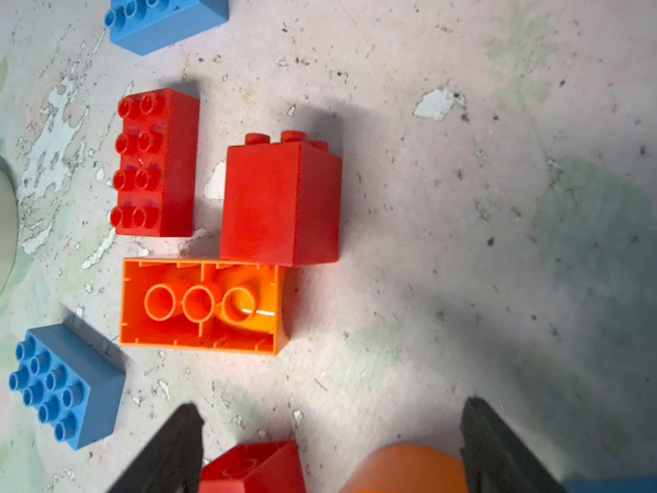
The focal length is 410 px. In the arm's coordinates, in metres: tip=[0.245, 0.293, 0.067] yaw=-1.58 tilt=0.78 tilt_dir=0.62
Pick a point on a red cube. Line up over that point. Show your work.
Red cube: pixel (281, 192)
Where the gripper would land: (401, 362)
Gap right in the image ≈ -0.029 m
Gap up in the image ≈ 0.054 m
Image right, in the arm's axes = (cos(yaw), sin(yaw)) = (cos(-1.58), sin(-1.58)) = (-0.009, -1.000)
Image up, in the arm's axes = (-sin(yaw), cos(yaw)) = (1.000, -0.009)
Move = gap right · image right + gap up · image up = -0.029 · (-0.009, -1.000) + 0.054 · (1.000, -0.009) = (0.054, 0.029) m
Target = tip + move = (0.245, 0.293) + (0.054, 0.029) = (0.299, 0.322) m
Length of the move = √(0.054² + 0.029²) = 0.061 m
Lined up already (within 0.02 m)? 0.061 ≥ 0.02, so no
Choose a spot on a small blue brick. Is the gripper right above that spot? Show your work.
Small blue brick: pixel (69, 382)
Where the gripper would land: (401, 362)
Gap right in the image ≈ -0.169 m
Gap up in the image ≈ -0.028 m
Image right, in the arm's axes = (cos(yaw), sin(yaw)) = (cos(-1.58), sin(-1.58)) = (-0.009, -1.000)
Image up, in the arm's axes = (-sin(yaw), cos(yaw)) = (1.000, -0.009)
Move = gap right · image right + gap up · image up = -0.169 · (-0.009, -1.000) + (-0.028) · (1.000, -0.009) = (-0.026, 0.169) m
Target = tip + move = (0.245, 0.293) + (-0.026, 0.169) = (0.219, 0.462) m
Length of the move = √((-0.026)² + 0.169²) = 0.171 m
Lined up (within 0.02 m)? 0.171 ≥ 0.02, so no
